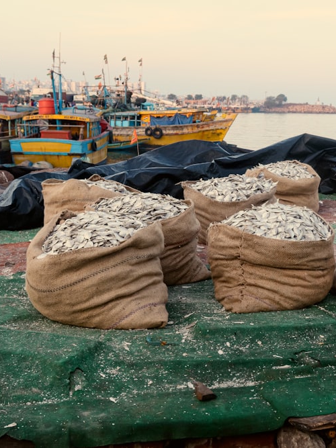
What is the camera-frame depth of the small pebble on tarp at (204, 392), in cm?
228.3
